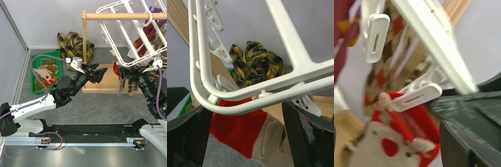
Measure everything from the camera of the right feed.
The estimated depth of the spot at (443,42) from the camera is 0.198 metres.
When the spot at (437,159) and the white clip near (415,96) are compared by distance to the camera, the closer is the white clip near (415,96).
Relative to the camera, the spot at (465,86) sits at a depth of 0.211 metres.
